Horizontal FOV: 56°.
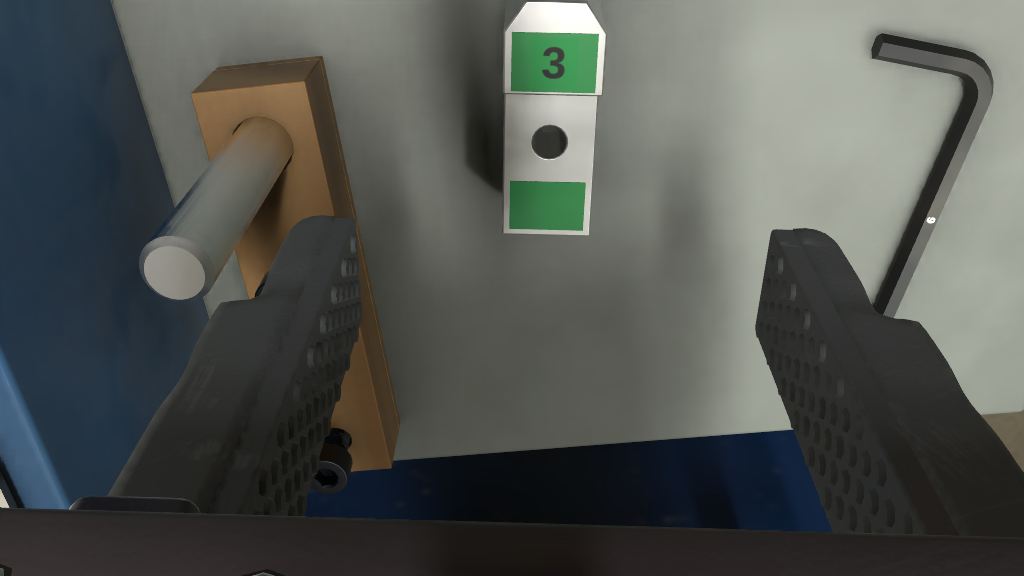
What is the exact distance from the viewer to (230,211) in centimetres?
20.5

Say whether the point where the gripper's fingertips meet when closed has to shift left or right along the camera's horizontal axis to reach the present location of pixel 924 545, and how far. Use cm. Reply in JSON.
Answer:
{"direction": "right", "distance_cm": 2.4}

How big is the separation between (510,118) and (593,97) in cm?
2.2

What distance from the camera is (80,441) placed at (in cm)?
22.1

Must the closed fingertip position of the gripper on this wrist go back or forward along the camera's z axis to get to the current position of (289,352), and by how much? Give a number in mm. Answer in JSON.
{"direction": "back", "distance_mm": 41}

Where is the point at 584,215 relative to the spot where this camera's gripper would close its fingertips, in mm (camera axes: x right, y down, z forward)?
(11, -17, 96)

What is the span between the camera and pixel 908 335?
128mm

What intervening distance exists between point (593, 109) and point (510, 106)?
2.1cm

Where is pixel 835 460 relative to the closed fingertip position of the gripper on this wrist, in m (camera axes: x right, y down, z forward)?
(0.033, 0.024, -0.040)

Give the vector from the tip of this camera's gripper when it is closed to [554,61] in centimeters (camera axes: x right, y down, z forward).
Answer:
(0.2, -5.1, 6.1)

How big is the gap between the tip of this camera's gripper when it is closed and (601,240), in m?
0.128

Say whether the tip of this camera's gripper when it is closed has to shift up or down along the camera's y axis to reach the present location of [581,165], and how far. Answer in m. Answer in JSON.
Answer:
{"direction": "up", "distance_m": 0.030}

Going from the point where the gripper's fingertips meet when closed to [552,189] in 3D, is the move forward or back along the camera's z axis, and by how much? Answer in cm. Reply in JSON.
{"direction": "forward", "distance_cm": 9.2}

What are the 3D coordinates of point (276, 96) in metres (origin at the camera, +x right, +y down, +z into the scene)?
(-0.060, -0.049, 0.244)

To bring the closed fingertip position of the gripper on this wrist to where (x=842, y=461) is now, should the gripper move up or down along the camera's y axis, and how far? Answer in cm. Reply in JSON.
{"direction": "down", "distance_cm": 2.4}

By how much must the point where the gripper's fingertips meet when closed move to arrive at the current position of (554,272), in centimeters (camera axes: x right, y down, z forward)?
(0.5, -0.2, 13.1)

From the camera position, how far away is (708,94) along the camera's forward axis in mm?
267

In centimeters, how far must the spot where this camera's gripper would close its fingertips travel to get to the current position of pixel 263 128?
11.3

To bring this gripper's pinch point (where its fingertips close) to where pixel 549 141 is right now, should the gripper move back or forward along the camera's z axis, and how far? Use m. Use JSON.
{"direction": "forward", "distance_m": 0.099}

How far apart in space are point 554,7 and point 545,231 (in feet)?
0.213
